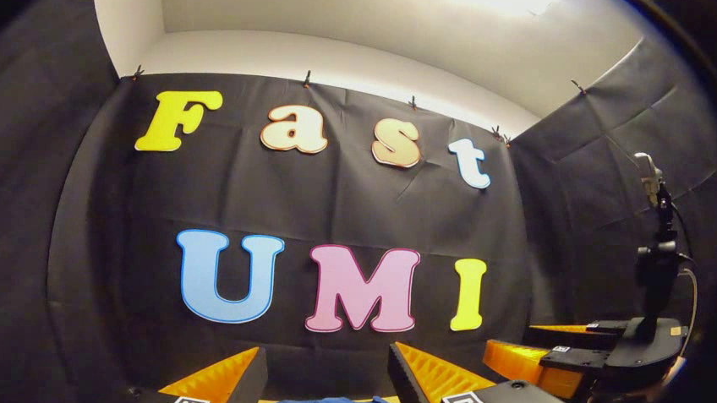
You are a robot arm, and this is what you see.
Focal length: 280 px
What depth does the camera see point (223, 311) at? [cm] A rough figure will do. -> 60cm
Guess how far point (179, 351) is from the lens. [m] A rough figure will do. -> 0.53m
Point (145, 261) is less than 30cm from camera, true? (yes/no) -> no
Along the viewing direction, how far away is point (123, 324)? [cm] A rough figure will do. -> 49cm
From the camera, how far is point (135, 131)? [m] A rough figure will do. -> 0.66m
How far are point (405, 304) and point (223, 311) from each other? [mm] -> 519mm
